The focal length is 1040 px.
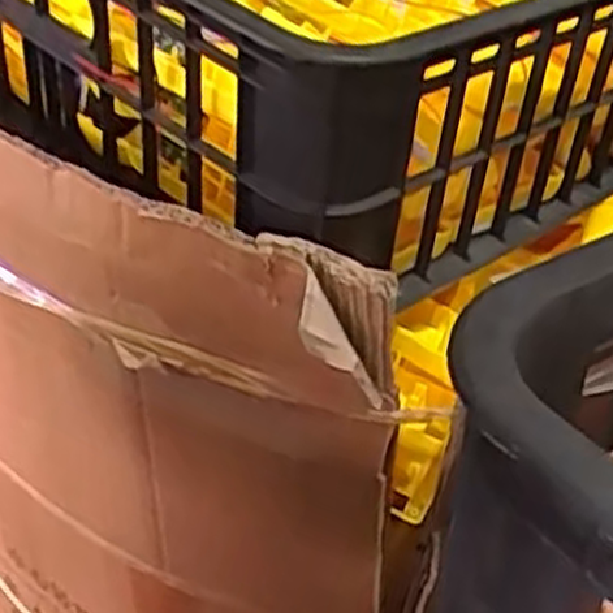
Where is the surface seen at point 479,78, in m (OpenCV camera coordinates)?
(0.071, -0.093, 0.425)

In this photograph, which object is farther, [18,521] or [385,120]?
[18,521]

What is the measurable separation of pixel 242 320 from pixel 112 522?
0.209 meters

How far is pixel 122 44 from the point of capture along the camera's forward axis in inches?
18.74

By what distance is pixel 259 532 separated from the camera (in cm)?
52.8

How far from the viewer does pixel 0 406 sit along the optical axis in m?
0.603

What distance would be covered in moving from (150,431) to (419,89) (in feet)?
0.716

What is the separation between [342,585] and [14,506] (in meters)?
0.246

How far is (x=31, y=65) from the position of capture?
1.702 ft

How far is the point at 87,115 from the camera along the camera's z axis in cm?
50.2

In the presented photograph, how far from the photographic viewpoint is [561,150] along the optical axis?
0.517m

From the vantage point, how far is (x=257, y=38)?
1.245ft

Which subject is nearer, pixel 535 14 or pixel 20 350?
pixel 535 14

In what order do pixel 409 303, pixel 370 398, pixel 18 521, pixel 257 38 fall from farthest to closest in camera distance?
pixel 18 521
pixel 409 303
pixel 370 398
pixel 257 38

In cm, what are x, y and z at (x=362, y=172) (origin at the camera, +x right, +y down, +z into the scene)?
(2.3, -5.4, 41.9)

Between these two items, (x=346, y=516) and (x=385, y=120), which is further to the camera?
(x=346, y=516)

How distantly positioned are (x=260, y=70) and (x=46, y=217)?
12.8cm

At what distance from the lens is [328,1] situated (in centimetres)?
48.6

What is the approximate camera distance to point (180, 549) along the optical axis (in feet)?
1.858

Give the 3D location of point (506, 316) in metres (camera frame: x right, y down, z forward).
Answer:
(0.042, 0.002, 0.215)

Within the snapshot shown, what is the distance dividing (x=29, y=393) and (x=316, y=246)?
23.2cm

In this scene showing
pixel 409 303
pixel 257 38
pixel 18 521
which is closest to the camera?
pixel 257 38

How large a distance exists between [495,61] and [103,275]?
191 mm
